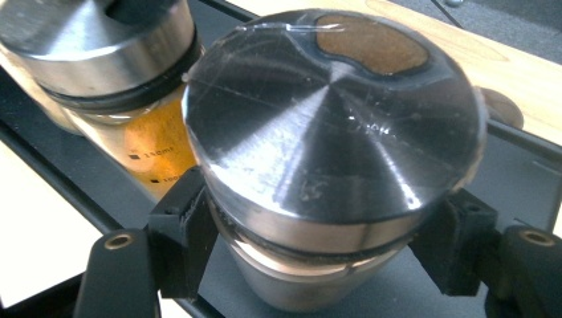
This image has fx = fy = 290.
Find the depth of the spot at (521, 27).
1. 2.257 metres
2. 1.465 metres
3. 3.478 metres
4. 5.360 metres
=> 2
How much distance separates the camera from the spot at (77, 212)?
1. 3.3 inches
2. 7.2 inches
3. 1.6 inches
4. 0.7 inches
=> 2
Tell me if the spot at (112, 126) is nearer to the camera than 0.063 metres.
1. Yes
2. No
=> 2
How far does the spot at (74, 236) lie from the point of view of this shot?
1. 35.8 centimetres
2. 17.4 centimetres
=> 2
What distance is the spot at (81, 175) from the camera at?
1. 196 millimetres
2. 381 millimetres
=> 1
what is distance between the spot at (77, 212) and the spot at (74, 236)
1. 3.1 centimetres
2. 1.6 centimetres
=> 2
